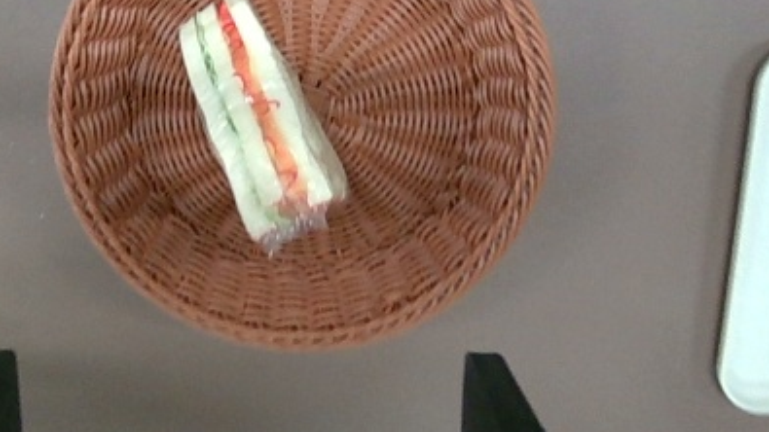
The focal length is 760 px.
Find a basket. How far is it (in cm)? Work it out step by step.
Pixel: (454, 211)
Edge pixels: (49, 102), (553, 102)
Apparent span = 553 - 49 = 504 px
Physical span ≈ 29.2 cm
Distance from the camera = focal length * physical span / apparent span = 760 * 29.2 / 504 = 44.0 cm
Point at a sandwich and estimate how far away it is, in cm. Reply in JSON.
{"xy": [261, 123], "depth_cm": 39.6}
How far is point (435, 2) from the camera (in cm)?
46.6
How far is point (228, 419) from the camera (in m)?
0.546
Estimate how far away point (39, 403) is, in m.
0.545
